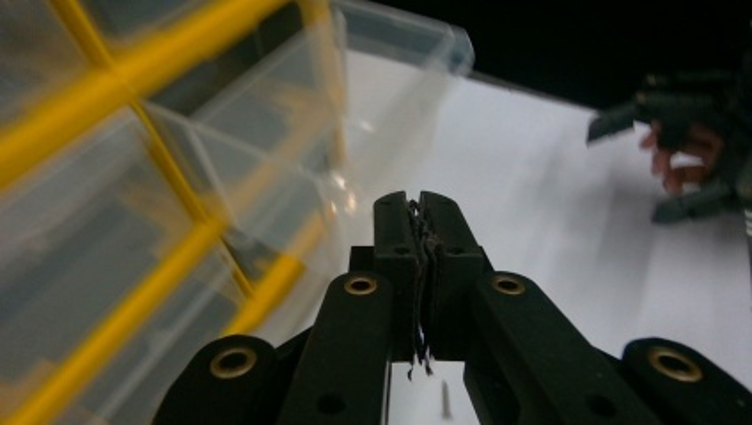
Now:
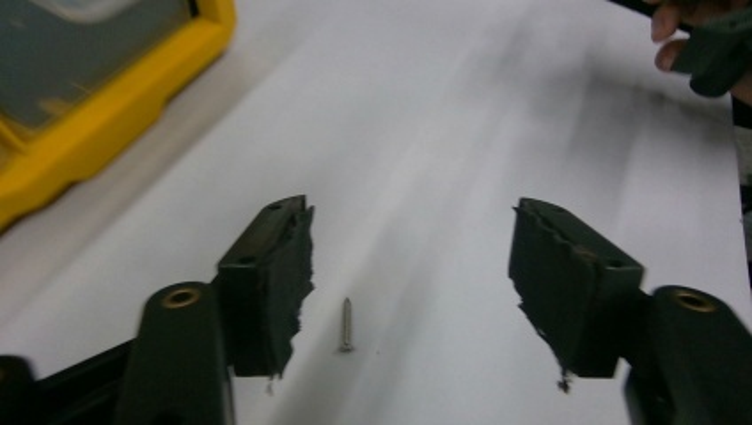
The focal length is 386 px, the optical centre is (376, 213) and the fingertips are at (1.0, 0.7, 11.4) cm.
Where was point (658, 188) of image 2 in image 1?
[675, 285]
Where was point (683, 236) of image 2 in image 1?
[697, 325]
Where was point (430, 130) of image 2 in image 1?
[490, 248]
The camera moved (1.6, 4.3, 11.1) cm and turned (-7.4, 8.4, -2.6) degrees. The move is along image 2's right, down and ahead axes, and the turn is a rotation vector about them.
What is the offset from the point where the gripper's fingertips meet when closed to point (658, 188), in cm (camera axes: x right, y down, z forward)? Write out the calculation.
Same point in image 1: (675, 285)
Lens distortion: small
Corrected for the turn = (675, 285) rotated by (7.4, -8.4, 2.6) degrees = (587, 241)
Shift in x = 587 - 658 = -71 px
Pixels from centre = 587 - 376 = 211 px
Depth = (focal length × move right - pixels from centre × move ahead) / shift = (386 × 1.6 - 211 × 11.1) / (-71) = (617.6 - 2342.1) / (-71) = -1724.5 / (-71) = 24.3 cm
Right of the camera ≈ 18.0 cm
Down from the camera ≈ -1.6 cm
From the fingertips = (right, down, depth) - fingertips = (18.0, -1.6, 24.3) - (1.0, 0.7, 11.4) = (17.0, -2.3, 12.9) cm
Is that point where the fingertips would close? no
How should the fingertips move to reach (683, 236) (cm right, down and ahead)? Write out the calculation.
Same point in image 1: (697, 325)
Lens distortion: small
Corrected for the turn = (697, 325) rotated by (7.4, -8.4, 2.6) degrees = (600, 276)
Shift in x = 600 - 683 = -83 px
Pixels from centre = 600 - 376 = 224 px
Depth = (focal length × move right - pixels from centre × move ahead) / shift = (386 × 1.6 - 224 × 11.1) / (-83) = (617.6 - 2486.4) / (-83) = -1868.8 / (-83) = 22.5 cm
Right of the camera ≈ 18.1 cm
Down from the camera ≈ 1.4 cm
From the fingertips = (right, down, depth) - fingertips = (18.1, 1.4, 22.5) - (1.0, 0.7, 11.4) = (17.1, 0.7, 11.1) cm
Is that point where the fingertips would close? no
